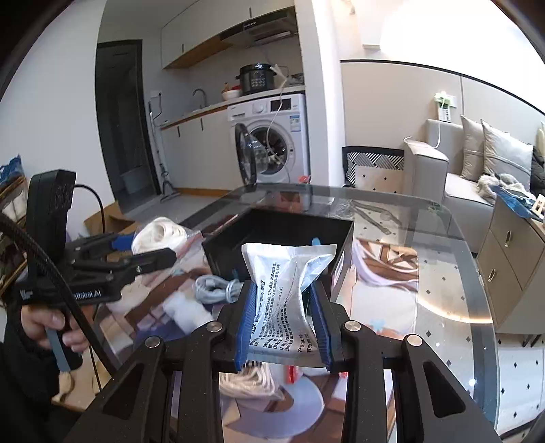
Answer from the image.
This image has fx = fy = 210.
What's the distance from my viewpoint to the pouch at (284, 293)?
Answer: 0.12 m
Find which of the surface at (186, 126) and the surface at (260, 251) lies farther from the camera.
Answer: the surface at (186, 126)
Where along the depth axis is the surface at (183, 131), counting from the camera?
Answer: 1.77 m
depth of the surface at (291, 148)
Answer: 1.30 m
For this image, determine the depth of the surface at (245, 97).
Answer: 1.28 m
